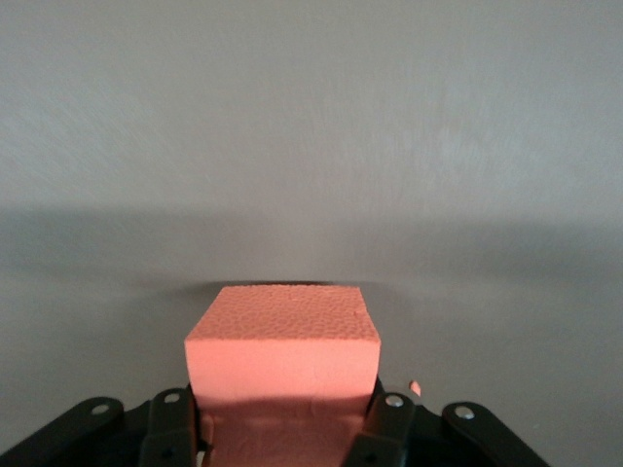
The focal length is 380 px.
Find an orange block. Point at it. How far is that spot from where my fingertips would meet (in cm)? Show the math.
Where the fingertips would meet: pixel (290, 380), depth ≈ 16.4 cm
Orange block: pixel (282, 357), depth ≈ 12.3 cm
Ahead = object depth - fingertip depth = 12.3 - 16.4 = -4.1 cm
Right of the fingertips ≈ 0.0 cm
Down from the fingertips ≈ -2.3 cm
Distance = sqrt(ahead^2 + right^2 + down^2) = sqrt((-4.1)^2 + 0.0^2 + (-2.3)^2) = 4.7 cm
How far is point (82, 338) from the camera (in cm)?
18.2
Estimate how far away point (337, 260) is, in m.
0.188
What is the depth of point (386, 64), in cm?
17.7
